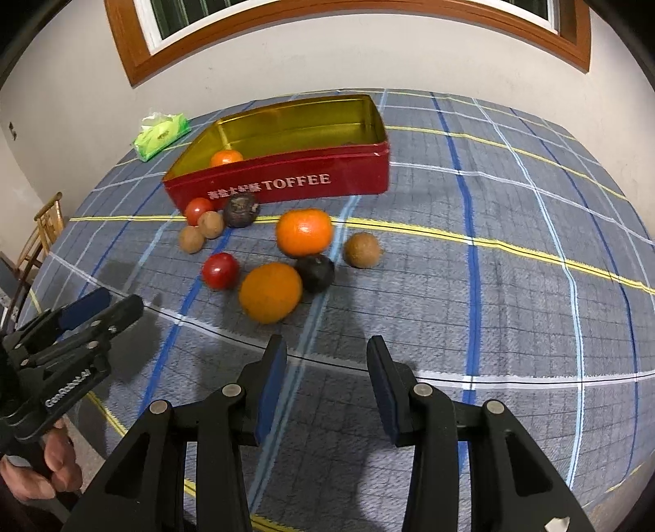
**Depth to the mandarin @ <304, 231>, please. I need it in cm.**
Its depth is about 16.4cm.

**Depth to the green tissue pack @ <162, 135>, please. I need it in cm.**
Its depth is about 40.9cm.

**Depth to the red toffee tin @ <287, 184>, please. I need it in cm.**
Its depth is about 21.8cm.

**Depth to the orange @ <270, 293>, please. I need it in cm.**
Its depth is about 14.3cm.

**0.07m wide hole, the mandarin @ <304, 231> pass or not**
yes

